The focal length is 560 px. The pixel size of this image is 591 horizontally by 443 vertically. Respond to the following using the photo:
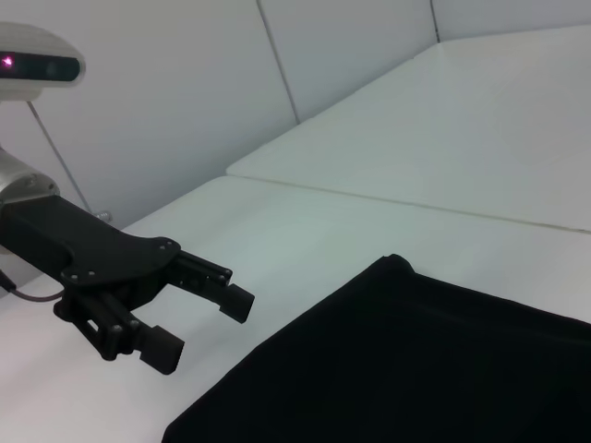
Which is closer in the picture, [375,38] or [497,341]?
[497,341]

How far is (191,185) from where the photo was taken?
3.175ft

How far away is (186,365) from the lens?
46.6 cm

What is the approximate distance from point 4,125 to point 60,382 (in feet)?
1.359

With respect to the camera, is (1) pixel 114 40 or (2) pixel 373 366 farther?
(1) pixel 114 40

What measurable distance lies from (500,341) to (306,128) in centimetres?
67.5

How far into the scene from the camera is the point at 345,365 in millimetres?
393

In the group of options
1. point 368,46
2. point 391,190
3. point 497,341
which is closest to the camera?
point 497,341

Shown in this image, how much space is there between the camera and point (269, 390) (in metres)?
0.397

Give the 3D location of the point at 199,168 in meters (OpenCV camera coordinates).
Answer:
(-0.177, -0.094, 0.965)

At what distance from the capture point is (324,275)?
0.520 m

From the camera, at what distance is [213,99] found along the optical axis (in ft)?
3.098

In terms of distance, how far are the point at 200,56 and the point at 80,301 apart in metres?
0.657

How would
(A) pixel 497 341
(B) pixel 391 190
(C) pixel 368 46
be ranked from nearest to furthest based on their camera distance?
(A) pixel 497 341 → (B) pixel 391 190 → (C) pixel 368 46

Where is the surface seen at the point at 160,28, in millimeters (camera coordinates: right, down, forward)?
(-217, -299, 866)

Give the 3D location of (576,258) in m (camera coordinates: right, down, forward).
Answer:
(0.204, 0.027, 0.419)

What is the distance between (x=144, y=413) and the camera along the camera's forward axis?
1.405ft

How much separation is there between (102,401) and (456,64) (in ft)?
2.728

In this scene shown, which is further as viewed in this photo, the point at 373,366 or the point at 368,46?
the point at 368,46

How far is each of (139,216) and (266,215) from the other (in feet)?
1.081

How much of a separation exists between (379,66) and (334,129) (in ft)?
0.923

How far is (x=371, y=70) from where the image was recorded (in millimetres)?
1120

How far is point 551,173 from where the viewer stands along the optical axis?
0.547 m
